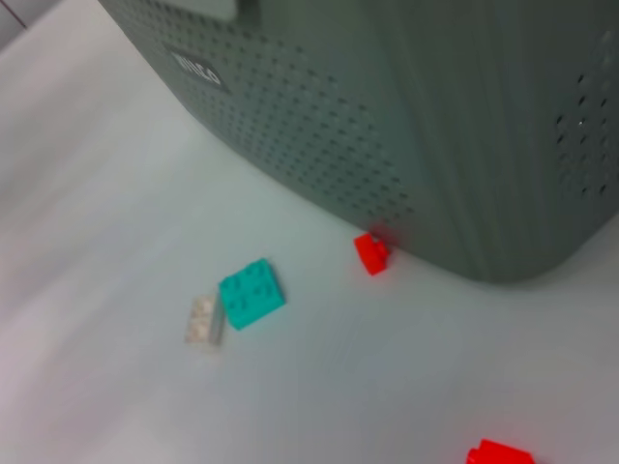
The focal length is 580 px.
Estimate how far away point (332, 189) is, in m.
0.290
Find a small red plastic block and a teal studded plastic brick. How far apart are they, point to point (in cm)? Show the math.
Small red plastic block: pixel (372, 251), depth ≈ 30.4 cm
Teal studded plastic brick: pixel (250, 294), depth ≈ 32.6 cm
Offset across the image ≈ 7.1 cm
Depth offset = 32.6 − 30.4 = 2.2 cm
Straight-line distance = √(offset across the image² + depth offset²) = √(7.1² + 2.2²) = 7.4 cm
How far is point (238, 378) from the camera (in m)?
0.310
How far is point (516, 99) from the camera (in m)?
0.174
